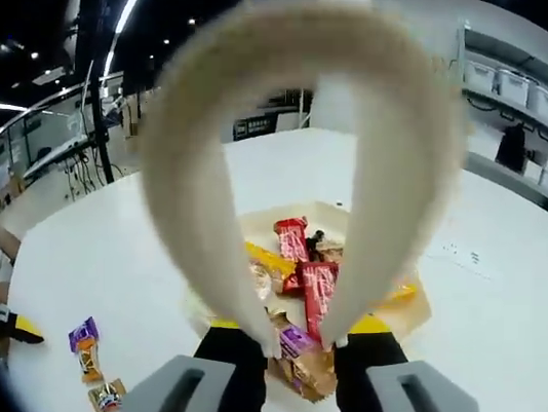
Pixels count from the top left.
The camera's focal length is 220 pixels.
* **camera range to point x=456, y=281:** 7.1 inches
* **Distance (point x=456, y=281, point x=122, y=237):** 18.1 inches
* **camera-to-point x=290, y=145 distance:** 26.9 inches
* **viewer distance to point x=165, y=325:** 6.3 inches
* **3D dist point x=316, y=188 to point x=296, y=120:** 85.4 inches
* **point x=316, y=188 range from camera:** 15.6 inches
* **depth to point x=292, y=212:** 10.7 inches
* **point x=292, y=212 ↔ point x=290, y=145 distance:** 18.1 inches
